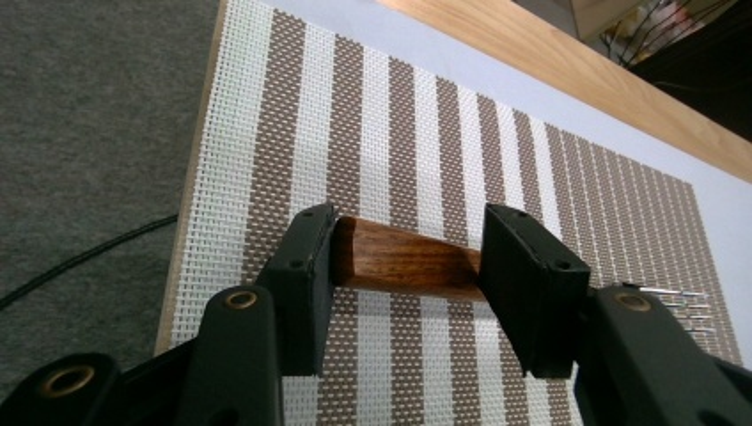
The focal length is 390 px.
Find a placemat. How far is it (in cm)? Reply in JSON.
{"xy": [337, 126], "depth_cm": 12.9}
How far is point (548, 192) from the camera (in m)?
0.177
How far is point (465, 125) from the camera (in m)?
0.161
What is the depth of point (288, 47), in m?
0.128
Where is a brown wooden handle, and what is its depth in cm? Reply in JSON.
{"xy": [387, 260], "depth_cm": 9.2}
